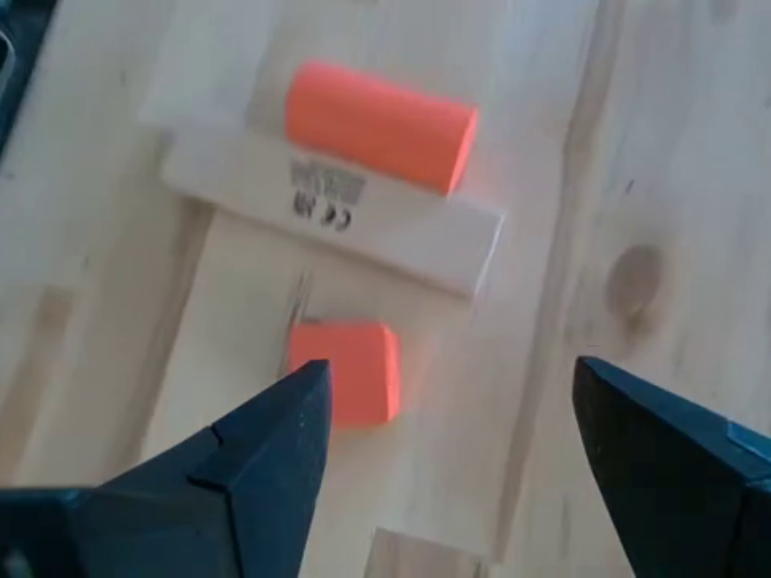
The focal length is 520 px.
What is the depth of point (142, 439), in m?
0.190
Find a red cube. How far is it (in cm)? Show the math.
Location: (346, 373)
Edge pixels: (344, 320), (344, 429)
Span in pixels = 429 - 320 = 109 px
Real span: about 3.3 cm
Distance from the camera = focal length * real span / span in pixels = 520 * 3.3 / 109 = 15.7 cm
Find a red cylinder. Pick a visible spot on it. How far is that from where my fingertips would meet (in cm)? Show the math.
Where the fingertips would meet: pixel (459, 377), depth: about 10.9 cm
Red cylinder: pixel (381, 124), depth: about 17.5 cm
Ahead = object depth - fingertip depth = 17.5 - 10.9 = 6.6 cm
Right of the fingertips: about -2.0 cm
Down from the fingertips: about -7.4 cm
Total distance = sqrt(ahead^2 + right^2 + down^2) = sqrt(6.6^2 + (-2.0)^2 + (-7.4)^2) = 10.1 cm
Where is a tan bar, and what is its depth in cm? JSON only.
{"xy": [331, 204], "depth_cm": 18.4}
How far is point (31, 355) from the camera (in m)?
0.199
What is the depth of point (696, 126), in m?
0.190
